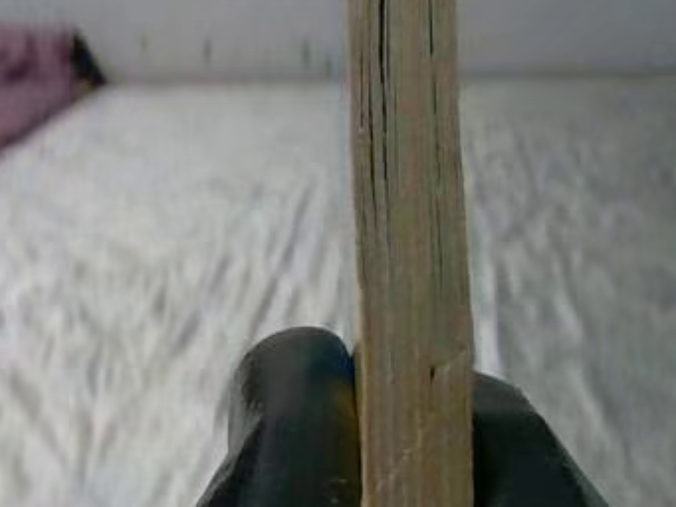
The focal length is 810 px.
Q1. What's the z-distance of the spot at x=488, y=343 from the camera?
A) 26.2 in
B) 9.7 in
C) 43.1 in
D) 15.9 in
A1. A) 26.2 in

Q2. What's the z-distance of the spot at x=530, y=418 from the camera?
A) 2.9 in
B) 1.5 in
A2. A) 2.9 in

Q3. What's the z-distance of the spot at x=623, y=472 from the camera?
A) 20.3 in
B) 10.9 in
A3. A) 20.3 in

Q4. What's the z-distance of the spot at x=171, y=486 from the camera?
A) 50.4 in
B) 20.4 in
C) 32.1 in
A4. B) 20.4 in

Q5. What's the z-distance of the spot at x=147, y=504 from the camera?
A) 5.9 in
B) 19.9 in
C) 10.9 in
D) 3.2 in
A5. B) 19.9 in

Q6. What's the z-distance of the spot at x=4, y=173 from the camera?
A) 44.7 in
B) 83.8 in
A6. A) 44.7 in

